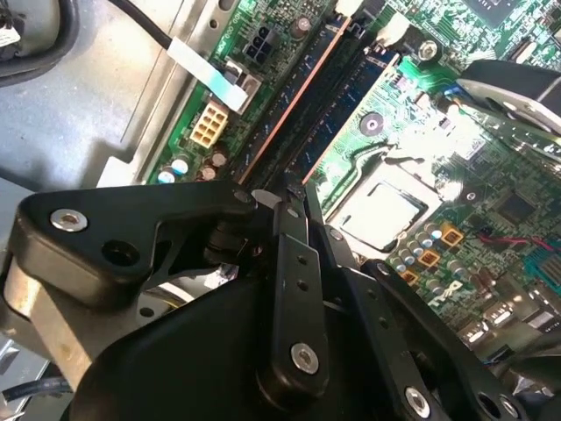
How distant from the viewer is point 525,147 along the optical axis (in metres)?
0.144

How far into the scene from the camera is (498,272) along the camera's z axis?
8.90 inches

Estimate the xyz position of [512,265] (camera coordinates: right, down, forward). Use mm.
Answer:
(151, 36, 223)

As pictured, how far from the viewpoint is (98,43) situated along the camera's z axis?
161 mm

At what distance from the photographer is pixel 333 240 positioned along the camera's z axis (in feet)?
0.407

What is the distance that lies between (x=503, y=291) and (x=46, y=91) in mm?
294

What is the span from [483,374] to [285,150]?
0.384 feet

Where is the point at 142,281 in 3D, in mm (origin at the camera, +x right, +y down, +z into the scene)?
(-27, 14, 68)

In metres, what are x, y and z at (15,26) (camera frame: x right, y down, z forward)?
(-0.114, -0.079, 0.148)

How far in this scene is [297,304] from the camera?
2.99 inches

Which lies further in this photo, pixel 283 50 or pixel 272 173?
pixel 272 173

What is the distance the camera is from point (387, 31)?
0.135 m

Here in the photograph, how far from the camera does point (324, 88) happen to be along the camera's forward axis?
0.505ft

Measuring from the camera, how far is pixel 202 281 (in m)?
0.227

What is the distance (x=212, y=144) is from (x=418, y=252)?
13.4 centimetres

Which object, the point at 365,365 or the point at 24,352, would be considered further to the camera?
the point at 24,352

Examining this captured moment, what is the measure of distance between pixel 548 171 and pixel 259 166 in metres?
0.158

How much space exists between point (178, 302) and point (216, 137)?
0.392 ft

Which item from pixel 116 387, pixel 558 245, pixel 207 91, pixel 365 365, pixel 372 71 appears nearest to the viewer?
pixel 116 387

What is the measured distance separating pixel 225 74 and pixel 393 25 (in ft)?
0.223

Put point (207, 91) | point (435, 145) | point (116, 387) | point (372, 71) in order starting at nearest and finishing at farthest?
point (116, 387), point (372, 71), point (207, 91), point (435, 145)

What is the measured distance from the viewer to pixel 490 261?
220mm

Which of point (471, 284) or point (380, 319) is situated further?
point (471, 284)
